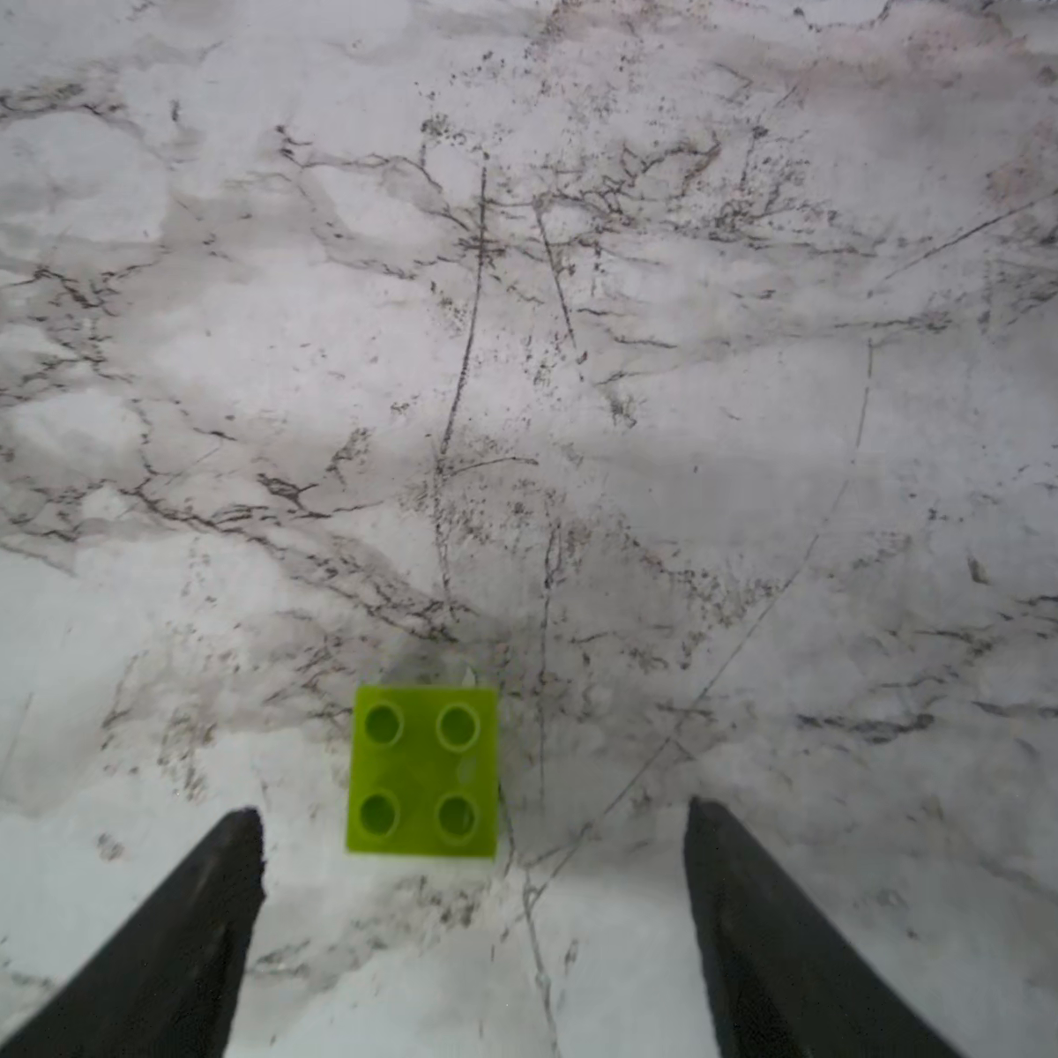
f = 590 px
(1) Set the gripper width for the lime lego brick: how wide is it? Answer in cm. A rough figure will do.
Solution: 3 cm
(2) How far away from the viewer does the lime lego brick sit? Answer in cm. A rough figure will do.
Solution: 12 cm
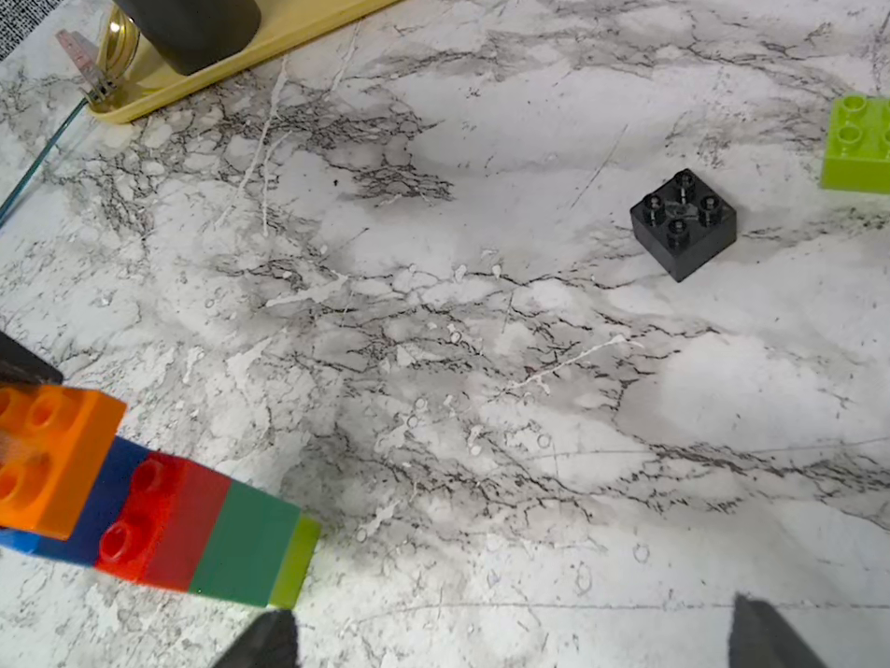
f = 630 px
(3) Set the gripper width for the black square lego brick: how wide is it? Answer in cm. A rough figure will do.
Solution: 4 cm
(4) How far away from the viewer does the black square lego brick sit? Answer in cm. A rough figure will do.
Solution: 26 cm
